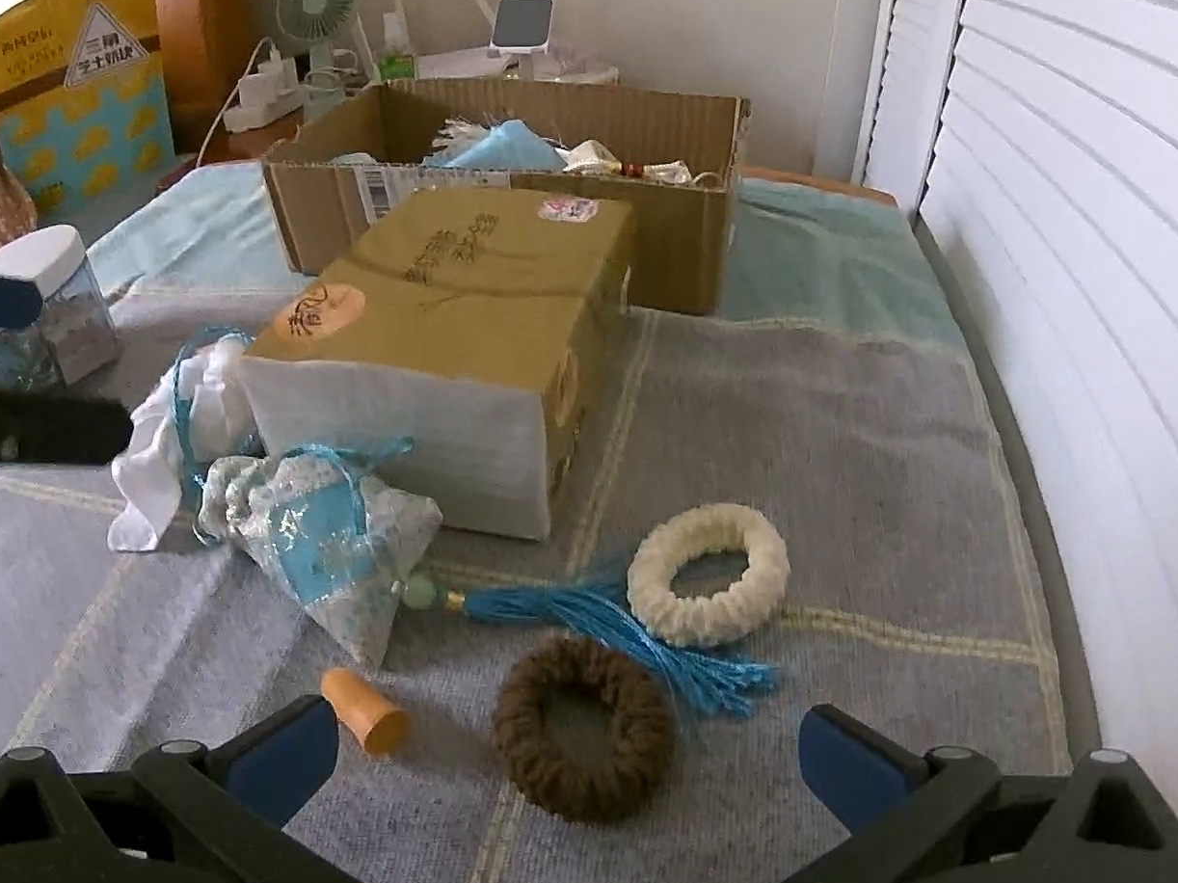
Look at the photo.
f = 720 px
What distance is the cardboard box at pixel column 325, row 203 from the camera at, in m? About 0.303 m.
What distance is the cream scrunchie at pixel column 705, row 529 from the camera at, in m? About 0.204 m.
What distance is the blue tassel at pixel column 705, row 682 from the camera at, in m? About 0.179 m.
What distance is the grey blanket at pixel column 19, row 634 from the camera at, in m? About 0.195 m.
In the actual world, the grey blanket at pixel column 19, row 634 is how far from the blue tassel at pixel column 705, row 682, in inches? About 9.0 in.
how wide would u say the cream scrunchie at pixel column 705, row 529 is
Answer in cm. About 4.5 cm.
